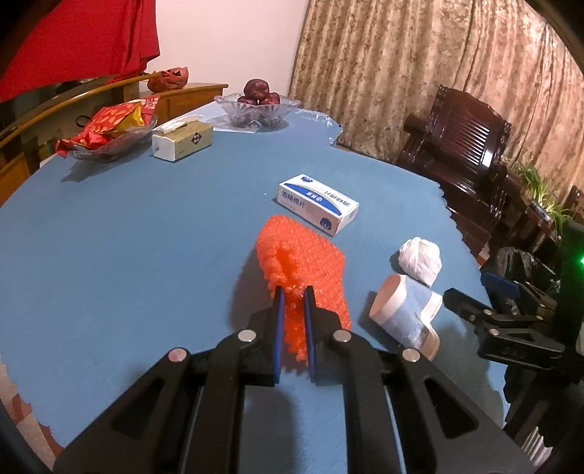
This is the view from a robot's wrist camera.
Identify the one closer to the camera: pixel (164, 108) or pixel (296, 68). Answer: pixel (164, 108)
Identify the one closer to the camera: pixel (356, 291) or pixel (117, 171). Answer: pixel (356, 291)
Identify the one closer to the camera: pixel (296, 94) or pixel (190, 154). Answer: pixel (190, 154)
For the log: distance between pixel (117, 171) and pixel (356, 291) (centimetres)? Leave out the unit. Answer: 50.2
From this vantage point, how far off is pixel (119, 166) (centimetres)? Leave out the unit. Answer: 36.9
